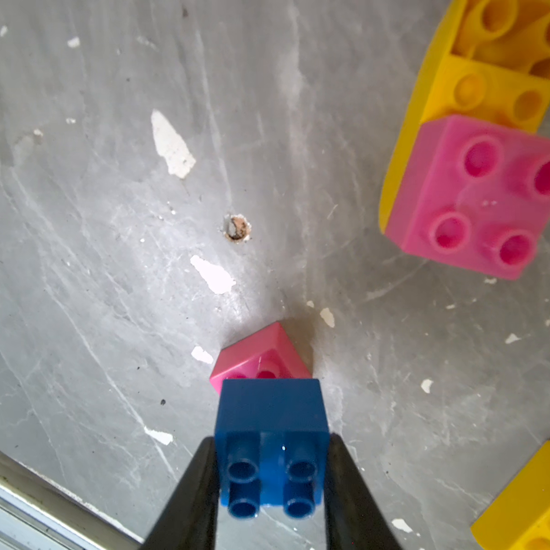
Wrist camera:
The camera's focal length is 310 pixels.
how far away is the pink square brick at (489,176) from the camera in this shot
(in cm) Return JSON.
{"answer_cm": 7.2}

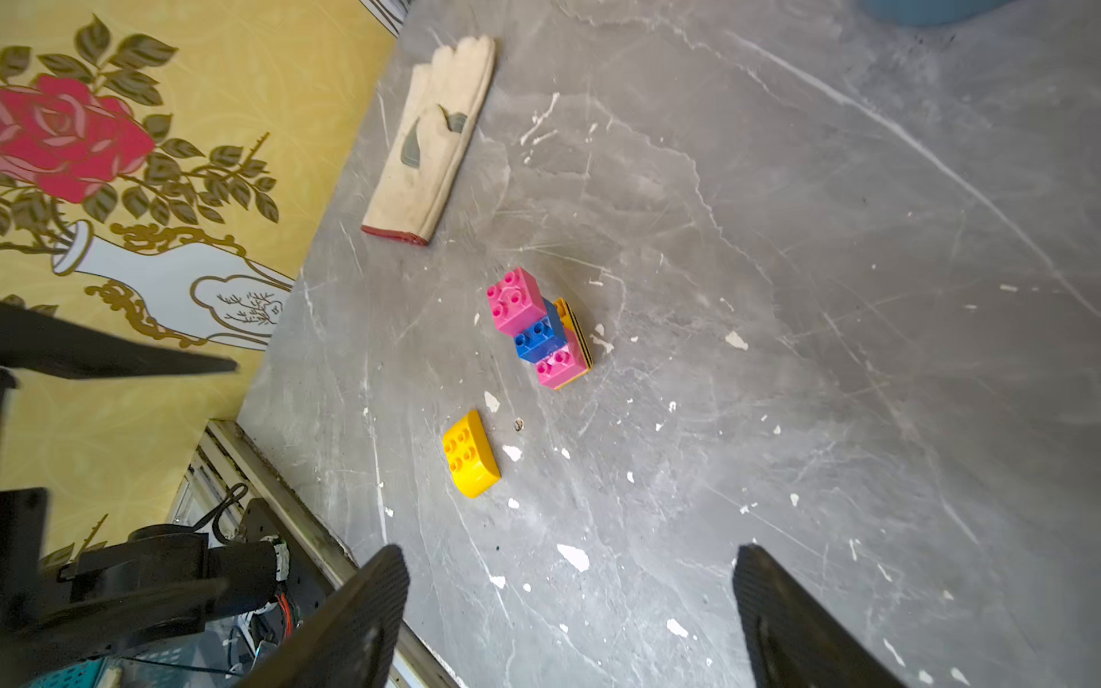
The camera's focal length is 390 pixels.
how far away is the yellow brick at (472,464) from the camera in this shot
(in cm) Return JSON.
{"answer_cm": 32.3}

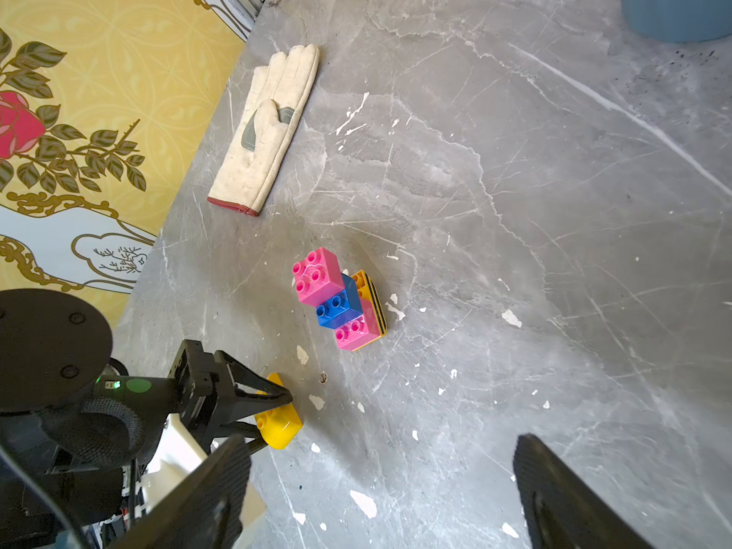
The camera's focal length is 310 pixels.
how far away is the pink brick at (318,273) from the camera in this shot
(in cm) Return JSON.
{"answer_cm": 23.1}

